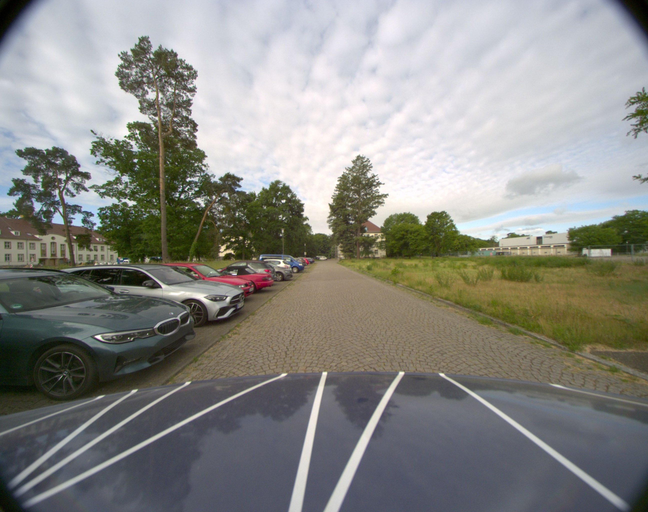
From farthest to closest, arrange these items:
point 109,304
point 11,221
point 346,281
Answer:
point 11,221 → point 346,281 → point 109,304

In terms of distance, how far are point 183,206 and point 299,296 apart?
4989 centimetres

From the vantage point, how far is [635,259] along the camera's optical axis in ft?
41.1

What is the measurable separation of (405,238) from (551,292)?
62.3 meters

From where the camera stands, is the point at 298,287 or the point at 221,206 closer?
the point at 298,287

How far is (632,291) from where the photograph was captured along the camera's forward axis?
7345 mm

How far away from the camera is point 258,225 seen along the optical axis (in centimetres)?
6175

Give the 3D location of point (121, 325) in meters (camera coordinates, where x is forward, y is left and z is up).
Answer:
(3.07, 2.76, -0.90)

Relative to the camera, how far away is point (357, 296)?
896 centimetres

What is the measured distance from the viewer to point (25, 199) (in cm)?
3626

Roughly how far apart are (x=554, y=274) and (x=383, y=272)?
32.4 feet

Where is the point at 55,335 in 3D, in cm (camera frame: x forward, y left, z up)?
(264, 313, -89)

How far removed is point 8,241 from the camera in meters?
69.1

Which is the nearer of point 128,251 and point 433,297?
point 433,297

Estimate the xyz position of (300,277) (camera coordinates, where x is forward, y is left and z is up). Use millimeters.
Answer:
(19410, 2086, -1623)

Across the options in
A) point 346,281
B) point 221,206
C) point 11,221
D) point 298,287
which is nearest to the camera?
point 298,287

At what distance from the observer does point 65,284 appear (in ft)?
12.7

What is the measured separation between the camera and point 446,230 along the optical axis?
170 ft

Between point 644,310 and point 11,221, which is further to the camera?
point 11,221

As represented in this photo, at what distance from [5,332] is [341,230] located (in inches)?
2410

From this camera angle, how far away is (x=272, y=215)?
74381 mm

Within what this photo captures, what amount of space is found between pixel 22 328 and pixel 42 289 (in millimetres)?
994

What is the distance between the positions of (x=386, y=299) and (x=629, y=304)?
20.8 ft
